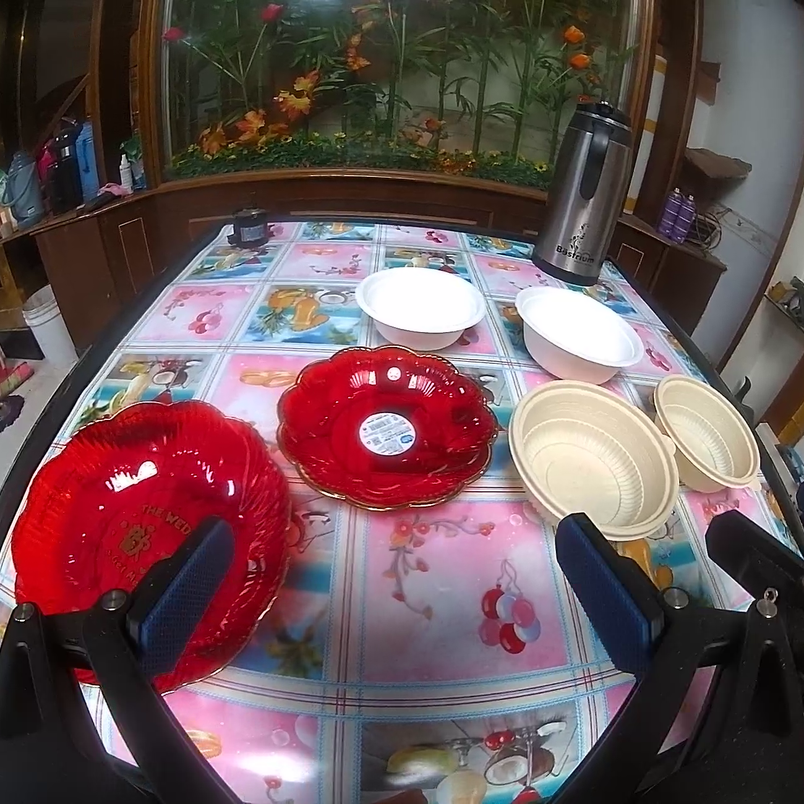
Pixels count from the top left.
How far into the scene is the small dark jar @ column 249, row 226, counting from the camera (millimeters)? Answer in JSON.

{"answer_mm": 533}

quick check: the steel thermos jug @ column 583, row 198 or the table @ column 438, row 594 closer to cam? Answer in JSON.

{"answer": "table"}

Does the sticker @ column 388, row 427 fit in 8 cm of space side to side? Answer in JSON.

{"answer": true}

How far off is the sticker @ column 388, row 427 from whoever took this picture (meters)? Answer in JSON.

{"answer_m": 0.306}

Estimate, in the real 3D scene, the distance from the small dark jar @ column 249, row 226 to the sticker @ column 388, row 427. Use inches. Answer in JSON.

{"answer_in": 17.4}

